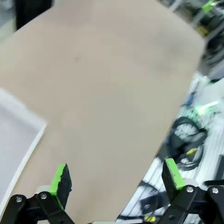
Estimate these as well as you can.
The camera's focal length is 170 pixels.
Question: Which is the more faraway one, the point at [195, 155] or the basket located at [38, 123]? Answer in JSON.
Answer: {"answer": "point at [195, 155]"}

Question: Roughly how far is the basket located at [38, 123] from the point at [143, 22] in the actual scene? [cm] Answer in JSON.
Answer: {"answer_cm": 55}

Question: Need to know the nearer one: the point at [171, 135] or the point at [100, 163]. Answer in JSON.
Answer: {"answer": "point at [100, 163]"}

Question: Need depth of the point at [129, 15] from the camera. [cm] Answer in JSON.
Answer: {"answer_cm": 60}

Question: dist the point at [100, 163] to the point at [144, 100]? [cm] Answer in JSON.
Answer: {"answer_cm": 23}

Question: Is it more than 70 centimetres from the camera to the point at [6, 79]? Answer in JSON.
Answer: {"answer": false}

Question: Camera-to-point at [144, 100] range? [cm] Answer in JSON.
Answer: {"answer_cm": 51}

